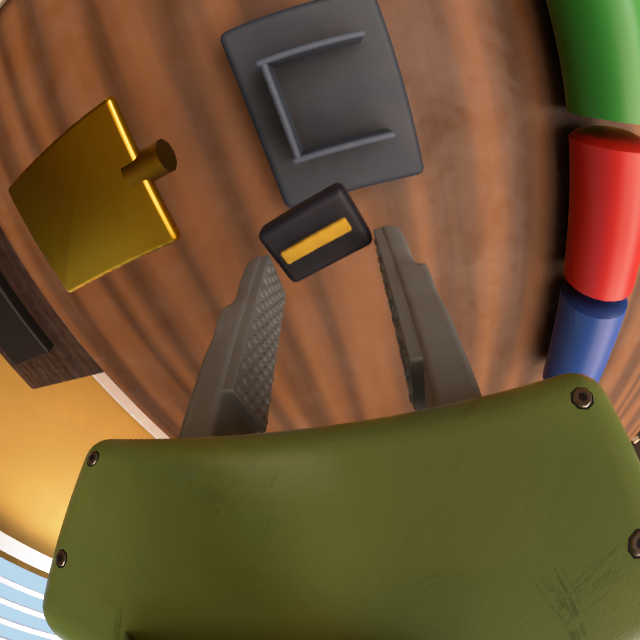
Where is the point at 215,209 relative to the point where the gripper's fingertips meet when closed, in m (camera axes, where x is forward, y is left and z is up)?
(0.066, 0.076, 0.046)

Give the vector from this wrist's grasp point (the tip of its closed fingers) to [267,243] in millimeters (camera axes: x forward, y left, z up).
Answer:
(-16, 24, 0)

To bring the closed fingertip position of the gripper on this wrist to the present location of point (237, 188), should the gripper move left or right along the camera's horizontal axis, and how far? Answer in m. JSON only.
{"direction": "left", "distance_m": 0.058}

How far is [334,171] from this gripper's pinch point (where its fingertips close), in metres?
0.07

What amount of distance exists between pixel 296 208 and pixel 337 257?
26mm

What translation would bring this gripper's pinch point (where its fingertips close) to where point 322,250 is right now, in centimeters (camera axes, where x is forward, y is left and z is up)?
(-1.4, 0.2, -0.3)

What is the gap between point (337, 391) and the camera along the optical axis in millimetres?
327

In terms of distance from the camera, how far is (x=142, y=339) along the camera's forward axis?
28.7 centimetres

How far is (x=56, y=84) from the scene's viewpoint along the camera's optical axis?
135 mm

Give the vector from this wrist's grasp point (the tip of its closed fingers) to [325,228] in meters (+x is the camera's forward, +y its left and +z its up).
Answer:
(-0.022, 0.001, 0.004)

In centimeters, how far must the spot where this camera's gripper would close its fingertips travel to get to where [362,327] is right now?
14.0

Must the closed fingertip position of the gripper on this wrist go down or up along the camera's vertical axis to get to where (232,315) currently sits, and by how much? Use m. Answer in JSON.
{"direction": "down", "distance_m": 0.029}

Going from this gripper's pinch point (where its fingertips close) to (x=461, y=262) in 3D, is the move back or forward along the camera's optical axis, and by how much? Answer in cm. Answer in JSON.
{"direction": "forward", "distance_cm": 8.9}

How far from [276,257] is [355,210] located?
3.7cm

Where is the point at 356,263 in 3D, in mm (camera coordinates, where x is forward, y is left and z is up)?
(235, -27, 42)

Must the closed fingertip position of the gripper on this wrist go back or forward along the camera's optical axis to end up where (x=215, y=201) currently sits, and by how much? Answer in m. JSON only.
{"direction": "forward", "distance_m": 0.062}

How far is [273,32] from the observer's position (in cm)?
12.4

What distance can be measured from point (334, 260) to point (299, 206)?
2.6 cm

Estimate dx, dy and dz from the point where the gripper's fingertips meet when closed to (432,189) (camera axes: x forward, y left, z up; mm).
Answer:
(55, -73, 57)

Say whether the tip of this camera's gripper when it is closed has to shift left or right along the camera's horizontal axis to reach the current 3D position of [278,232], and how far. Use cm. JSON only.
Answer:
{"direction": "left", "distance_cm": 1.9}
